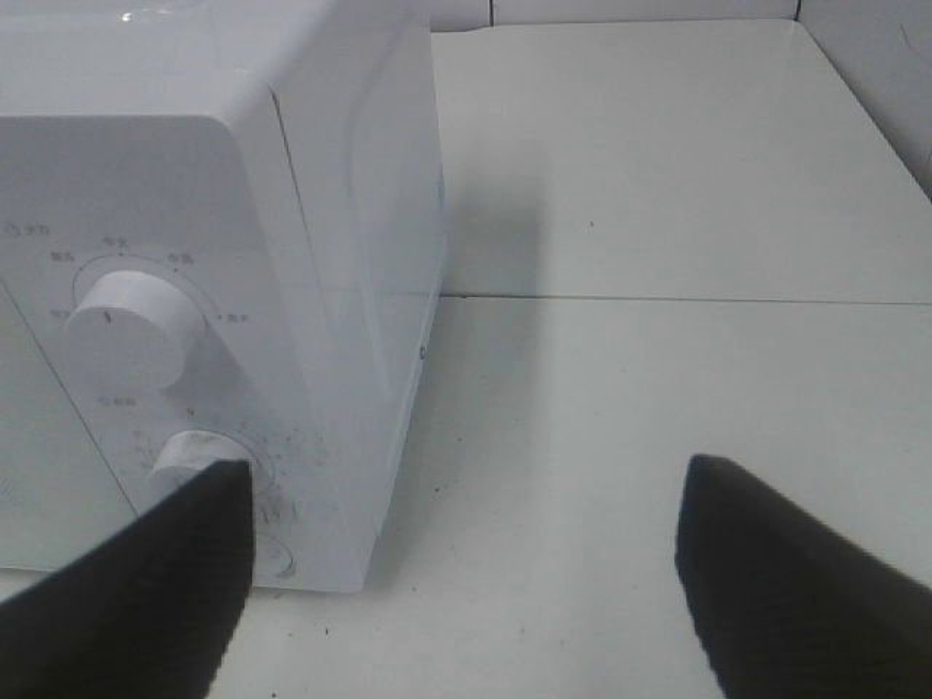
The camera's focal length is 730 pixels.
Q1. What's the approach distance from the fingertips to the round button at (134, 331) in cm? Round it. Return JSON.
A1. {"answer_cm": 11}

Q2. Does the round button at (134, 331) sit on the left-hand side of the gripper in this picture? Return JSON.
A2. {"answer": true}

